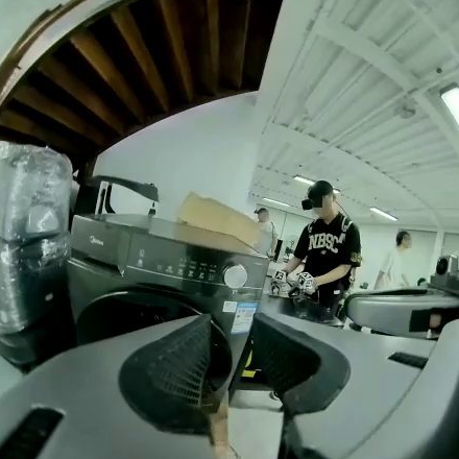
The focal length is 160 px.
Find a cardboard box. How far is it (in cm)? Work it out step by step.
Location: (203, 213)
Edges: (182, 204), (259, 233)
Size in pixels = √((259 - 182)² + (233 - 204)²) = 82 px
Physical size ≈ 56.1 cm
Depth = focal length · physical size / size in pixels = 160 · 56.1 / 82 = 109.5 cm
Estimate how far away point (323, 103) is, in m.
1.369
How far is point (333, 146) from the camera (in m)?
2.124
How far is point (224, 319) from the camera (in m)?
0.427
